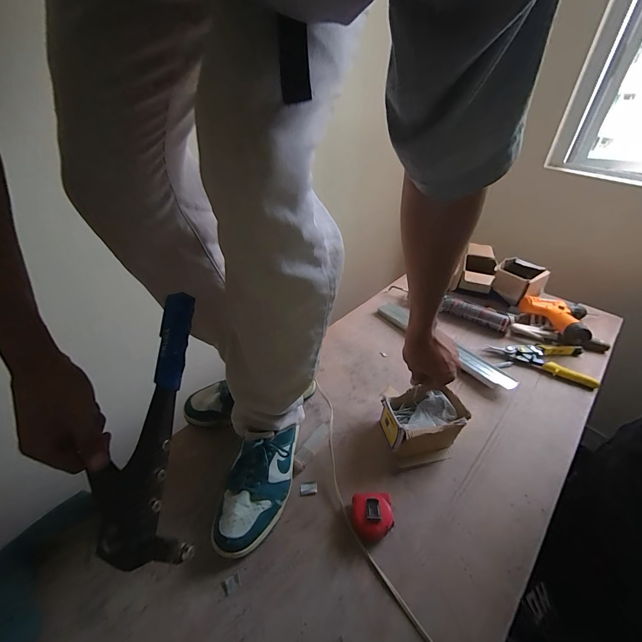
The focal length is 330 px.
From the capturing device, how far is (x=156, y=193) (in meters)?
0.39

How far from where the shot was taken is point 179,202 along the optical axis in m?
0.42

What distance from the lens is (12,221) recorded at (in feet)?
1.01

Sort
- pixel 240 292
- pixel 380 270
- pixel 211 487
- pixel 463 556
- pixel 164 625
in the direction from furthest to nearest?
pixel 380 270, pixel 211 487, pixel 463 556, pixel 164 625, pixel 240 292

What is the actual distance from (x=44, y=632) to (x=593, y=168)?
5.841 ft

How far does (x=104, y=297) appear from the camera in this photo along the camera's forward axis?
41.2 cm

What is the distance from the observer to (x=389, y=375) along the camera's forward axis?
78.9cm

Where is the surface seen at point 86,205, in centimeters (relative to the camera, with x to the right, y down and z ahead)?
(-26.8, -13.2, 37.6)

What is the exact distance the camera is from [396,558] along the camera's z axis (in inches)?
19.88

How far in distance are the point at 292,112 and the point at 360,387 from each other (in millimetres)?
597

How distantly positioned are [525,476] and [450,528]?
188mm

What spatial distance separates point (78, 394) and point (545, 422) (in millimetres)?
828

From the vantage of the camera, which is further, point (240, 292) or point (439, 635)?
point (439, 635)

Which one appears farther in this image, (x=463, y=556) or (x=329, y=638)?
(x=463, y=556)

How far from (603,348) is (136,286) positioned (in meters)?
1.11

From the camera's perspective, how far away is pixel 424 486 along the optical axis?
585 millimetres

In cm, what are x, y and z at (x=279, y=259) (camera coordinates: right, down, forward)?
(-4.0, -5.9, 32.1)

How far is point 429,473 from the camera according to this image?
0.61 m

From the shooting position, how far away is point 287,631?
0.43 m

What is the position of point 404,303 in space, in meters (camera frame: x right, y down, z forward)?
(0.265, -0.055, 1.058)

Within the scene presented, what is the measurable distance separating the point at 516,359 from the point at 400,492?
0.49 meters

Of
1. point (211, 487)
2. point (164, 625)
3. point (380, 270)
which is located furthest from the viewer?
point (380, 270)

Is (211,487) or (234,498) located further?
(211,487)
